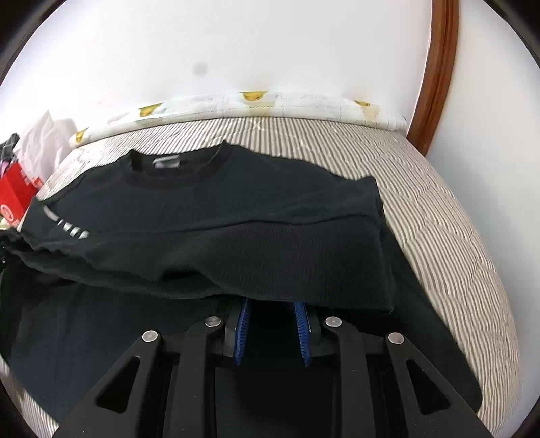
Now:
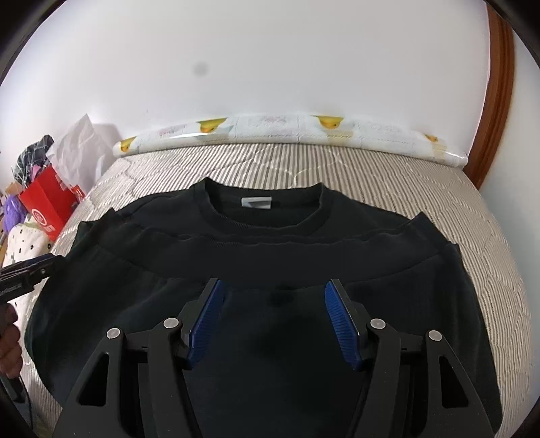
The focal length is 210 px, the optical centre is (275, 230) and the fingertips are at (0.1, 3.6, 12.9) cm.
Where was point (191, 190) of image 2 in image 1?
[119, 160]
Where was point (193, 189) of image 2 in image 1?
[122, 160]
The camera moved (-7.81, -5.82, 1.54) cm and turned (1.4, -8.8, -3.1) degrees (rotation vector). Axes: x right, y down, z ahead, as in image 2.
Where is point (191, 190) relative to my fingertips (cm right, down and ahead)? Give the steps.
In image 1: (119, 160)
Lens distortion: too large to triangulate
Estimated depth ≈ 26.3 cm
Right of the camera ≈ -11.3 cm
Down from the camera ≈ -5.5 cm
Offset = (right, down, depth) − fingertips = (-11.3, -5.5, 26.3) − (0.1, 3.6, 12.9) = (-11.4, -9.1, 13.4) cm
Between the fingers? no
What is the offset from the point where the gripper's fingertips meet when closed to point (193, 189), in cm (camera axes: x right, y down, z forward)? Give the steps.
In image 1: (122, 160)
Lens distortion: too large to triangulate
Estimated depth ≈ 26.4 cm
Right of the camera ≈ -11.0 cm
Down from the camera ≈ -5.6 cm
Offset = (right, down, depth) − fingertips = (-11.0, -5.6, 26.4) − (0.1, 3.6, 12.9) = (-11.1, -9.2, 13.5) cm
Between the fingers? no
